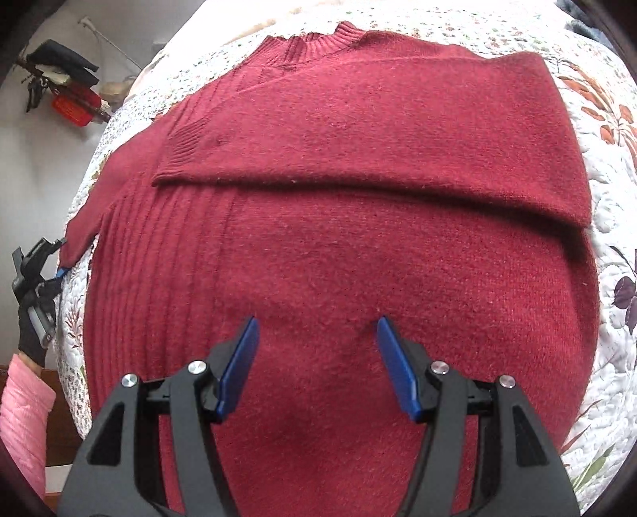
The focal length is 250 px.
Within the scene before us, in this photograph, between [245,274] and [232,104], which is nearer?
[245,274]

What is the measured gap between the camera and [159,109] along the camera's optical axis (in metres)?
0.293

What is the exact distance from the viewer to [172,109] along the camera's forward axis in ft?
0.868

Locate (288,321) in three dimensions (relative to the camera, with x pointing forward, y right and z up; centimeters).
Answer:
(13.2, -1.8, -3.3)

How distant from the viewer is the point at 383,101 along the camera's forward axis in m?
0.147

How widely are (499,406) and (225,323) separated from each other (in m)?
0.149

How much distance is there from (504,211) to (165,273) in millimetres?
240

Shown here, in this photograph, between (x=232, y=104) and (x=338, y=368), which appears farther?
(x=232, y=104)

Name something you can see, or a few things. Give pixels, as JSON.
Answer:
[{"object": "quilted bed cover", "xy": [609, 318]}]

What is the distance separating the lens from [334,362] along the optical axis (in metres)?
0.120

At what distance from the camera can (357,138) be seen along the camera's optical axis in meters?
0.144

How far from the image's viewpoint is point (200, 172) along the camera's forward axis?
0.183m

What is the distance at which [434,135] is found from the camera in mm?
129

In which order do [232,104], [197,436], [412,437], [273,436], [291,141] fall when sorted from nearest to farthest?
[197,436], [412,437], [273,436], [291,141], [232,104]

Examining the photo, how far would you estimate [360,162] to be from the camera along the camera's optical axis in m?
0.138

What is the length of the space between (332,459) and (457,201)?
0.162 meters

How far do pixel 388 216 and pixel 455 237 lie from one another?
3.8 cm

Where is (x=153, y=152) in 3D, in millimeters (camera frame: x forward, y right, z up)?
(234, -210, 138)
